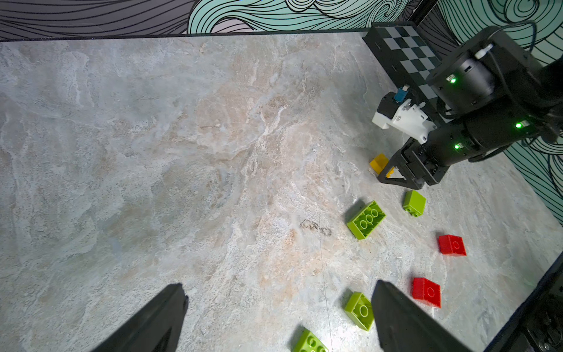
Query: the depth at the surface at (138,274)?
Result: The surface at (138,274) lies at roughly 9.7 in from the camera.
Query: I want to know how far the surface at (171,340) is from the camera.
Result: The camera sees the surface at (171,340) at a depth of 3.3 in.
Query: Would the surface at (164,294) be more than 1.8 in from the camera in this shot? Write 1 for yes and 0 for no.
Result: 1
